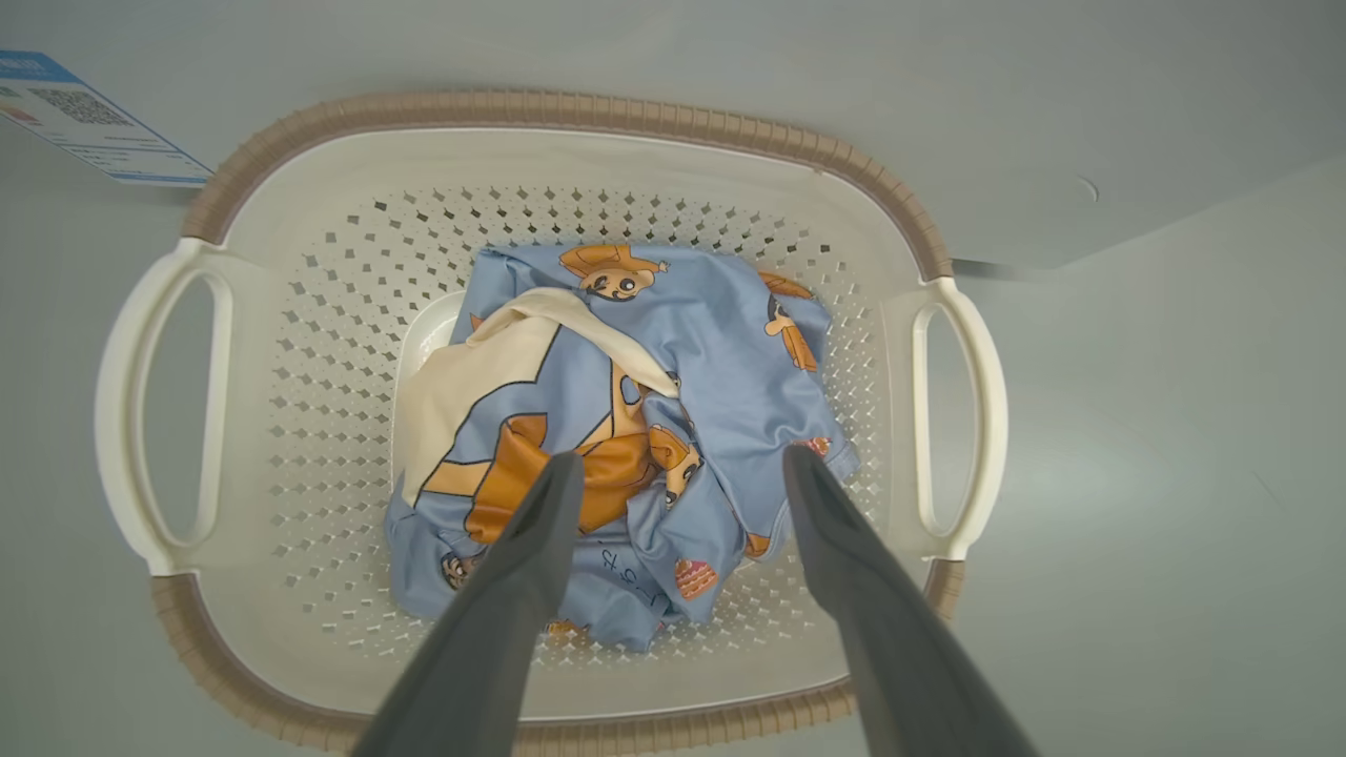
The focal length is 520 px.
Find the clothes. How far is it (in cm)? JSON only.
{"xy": [725, 356], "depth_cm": 26.3}
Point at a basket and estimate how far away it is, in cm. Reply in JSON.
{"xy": [567, 111], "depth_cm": 18.9}
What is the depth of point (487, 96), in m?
0.183
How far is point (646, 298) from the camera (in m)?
0.274
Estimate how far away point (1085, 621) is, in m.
0.360
